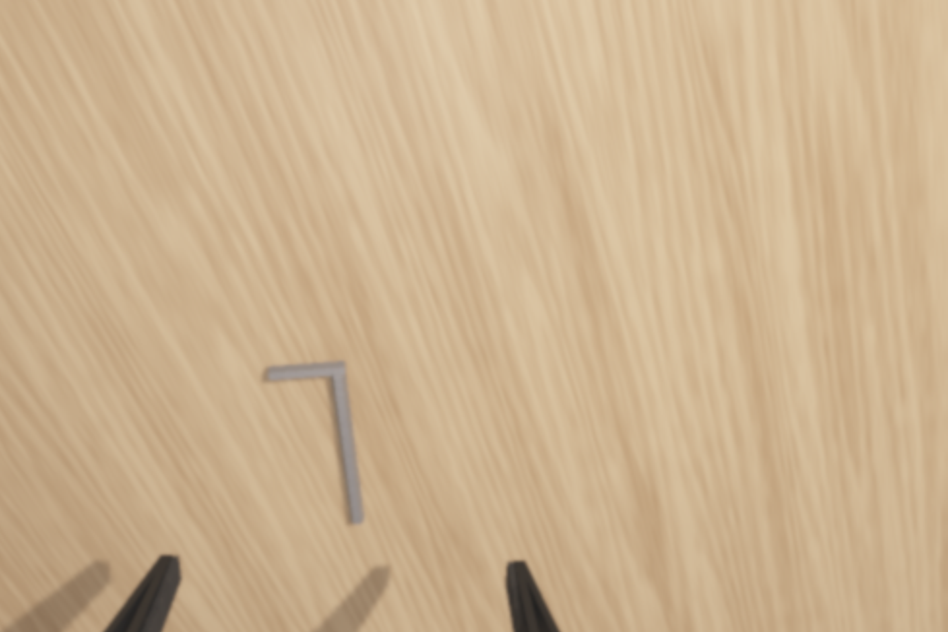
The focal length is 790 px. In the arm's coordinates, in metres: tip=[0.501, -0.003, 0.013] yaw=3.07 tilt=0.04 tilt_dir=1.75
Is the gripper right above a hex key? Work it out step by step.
Hex key: at (342, 417)
Spot straight below the gripper: (353, 454)
Error right in the image ~ -0.003 m
Error up in the image ~ 0.012 m
Image right, in the arm's axes = (cos(yaw), sin(yaw)) = (cos(3.07), sin(3.07)) = (-0.997, 0.072)
Image up, in the arm's axes = (-sin(yaw), cos(yaw)) = (-0.072, -0.997)
Move = error right * image right + error up * image up = -0.003 * (-0.997, 0.072) + 0.012 * (-0.072, -0.997) = (0.002, -0.012) m
Target = tip + move = (0.501, -0.003) + (0.002, -0.012) = (0.503, -0.015) m
Distance to move = sqrt(0.002**2 + (-0.012)**2) = 0.012 m
Lined up (within 0.02 m)? 0.012 < 0.02, so yes
